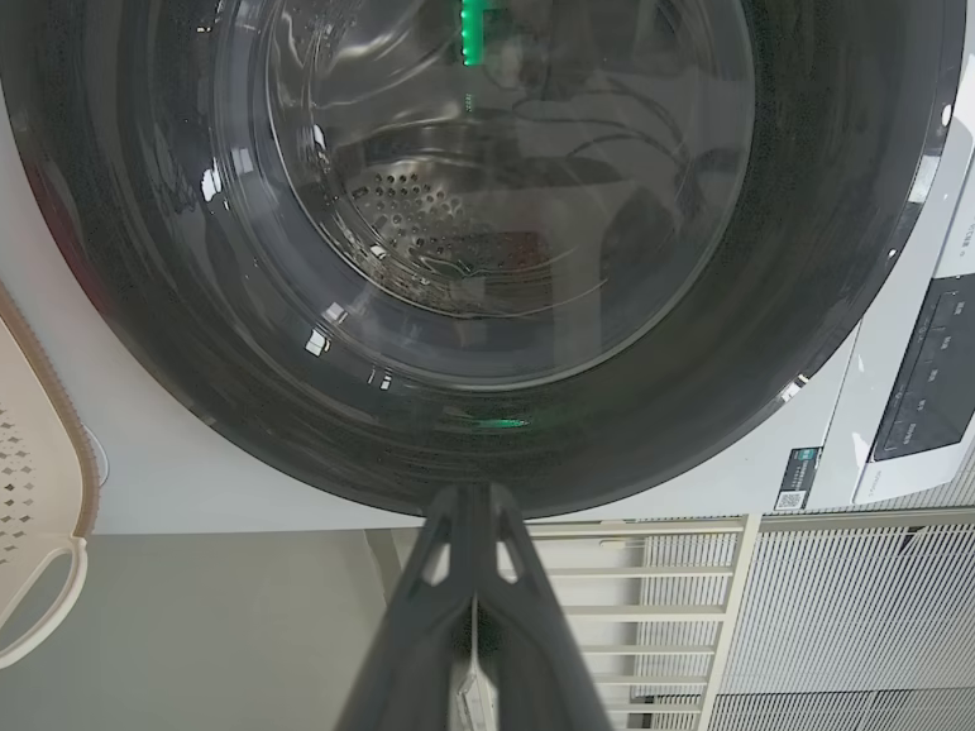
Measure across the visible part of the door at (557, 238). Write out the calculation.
Actual size ≈ 46.5 cm
Edge pixels: (55, 238), (906, 238)
Size in pixels = 906 - 55 = 851 px
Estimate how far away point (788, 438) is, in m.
0.461
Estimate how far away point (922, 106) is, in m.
0.279
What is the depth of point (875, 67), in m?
0.274
